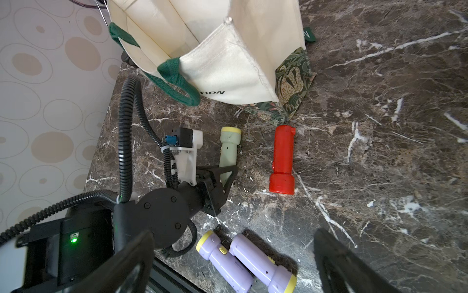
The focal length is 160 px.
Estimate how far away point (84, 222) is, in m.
0.19
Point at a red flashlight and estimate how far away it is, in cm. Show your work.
Location: (281, 179)
Endpoints: (281, 193), (287, 125)
Apparent size = √((287 − 281)² + (193 − 125)²) = 68 px
Real size ≈ 11.7 cm
Depth = focal length × real size ÷ apparent size = 160 × 11.7 ÷ 68 = 27.5 cm
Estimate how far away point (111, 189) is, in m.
0.55
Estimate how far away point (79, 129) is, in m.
0.63
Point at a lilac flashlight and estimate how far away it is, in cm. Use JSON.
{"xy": [210, 248], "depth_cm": 32.2}
